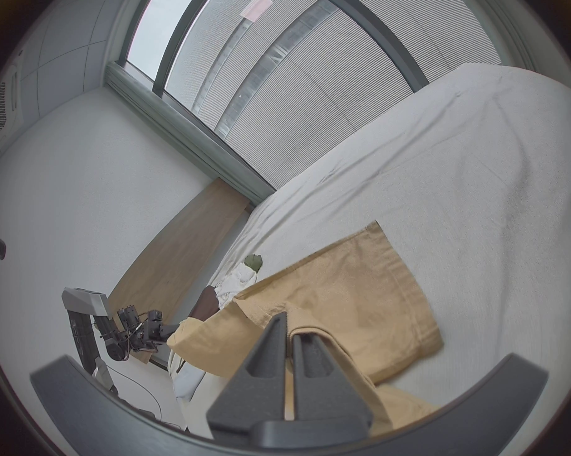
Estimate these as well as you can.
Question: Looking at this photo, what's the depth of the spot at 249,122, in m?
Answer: about 1.141 m

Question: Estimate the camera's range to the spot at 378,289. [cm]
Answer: about 20.1 cm

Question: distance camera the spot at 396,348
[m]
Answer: about 0.125 m

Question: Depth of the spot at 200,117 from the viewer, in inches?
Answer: about 47.4 in

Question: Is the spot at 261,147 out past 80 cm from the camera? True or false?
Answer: true

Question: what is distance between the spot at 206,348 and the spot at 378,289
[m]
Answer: about 0.236 m

